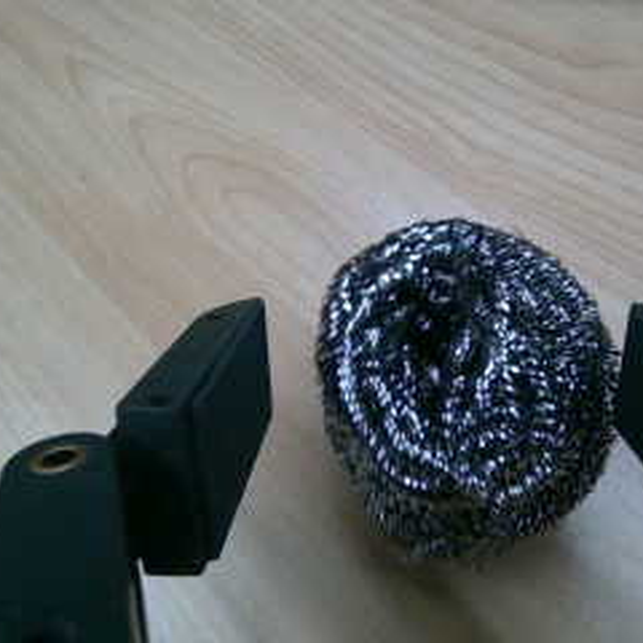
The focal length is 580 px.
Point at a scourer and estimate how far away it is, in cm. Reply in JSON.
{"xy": [470, 354], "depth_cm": 8.6}
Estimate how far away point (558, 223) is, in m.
0.16
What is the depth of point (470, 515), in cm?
9.1
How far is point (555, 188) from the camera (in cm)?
17.0
